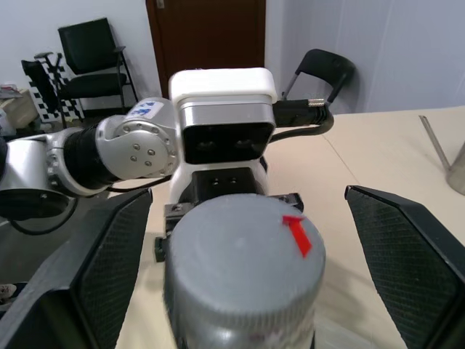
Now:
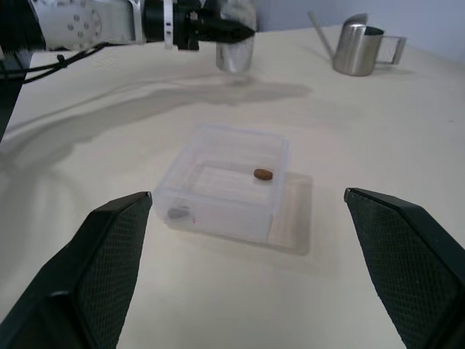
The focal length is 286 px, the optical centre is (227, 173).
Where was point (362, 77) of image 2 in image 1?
out of view
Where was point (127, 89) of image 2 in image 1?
hidden
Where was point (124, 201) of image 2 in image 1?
on the gripper
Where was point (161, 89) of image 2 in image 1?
hidden
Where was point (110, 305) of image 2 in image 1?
on the gripper
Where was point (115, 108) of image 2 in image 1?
hidden
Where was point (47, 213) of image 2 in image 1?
hidden
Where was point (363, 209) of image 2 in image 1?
on the gripper
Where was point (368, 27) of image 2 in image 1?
out of view
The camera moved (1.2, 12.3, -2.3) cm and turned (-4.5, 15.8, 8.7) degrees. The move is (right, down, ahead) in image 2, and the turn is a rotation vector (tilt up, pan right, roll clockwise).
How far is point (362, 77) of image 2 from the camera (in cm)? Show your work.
Match in image 1: out of view, so can't triangulate
Depth ≈ 55.1 cm
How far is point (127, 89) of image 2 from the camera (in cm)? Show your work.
Match in image 1: hidden, so can't triangulate
Depth ≈ 48.6 cm
